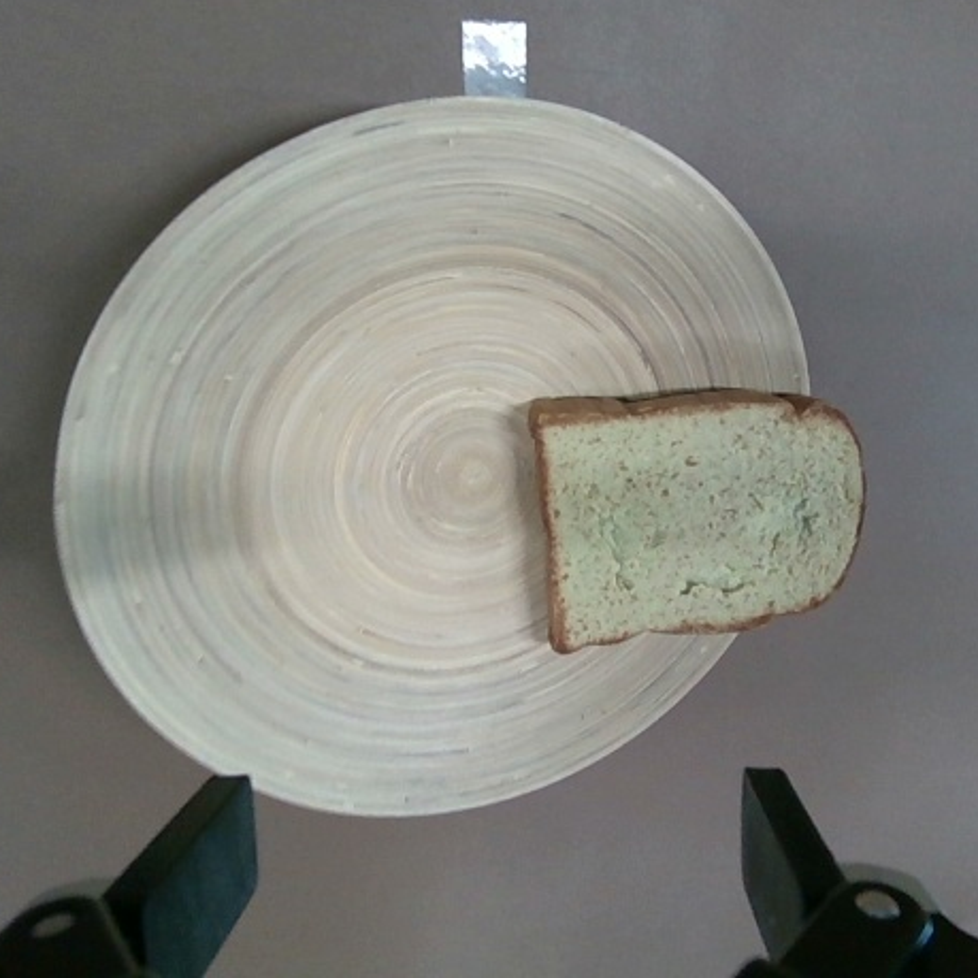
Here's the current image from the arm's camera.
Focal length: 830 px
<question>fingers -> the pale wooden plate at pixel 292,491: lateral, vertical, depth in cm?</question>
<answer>Approximately 9.3 cm left, 4.2 cm up and 16.5 cm forward.</answer>
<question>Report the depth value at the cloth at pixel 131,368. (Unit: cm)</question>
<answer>I can't tell, because I don't see any cloth.</answer>
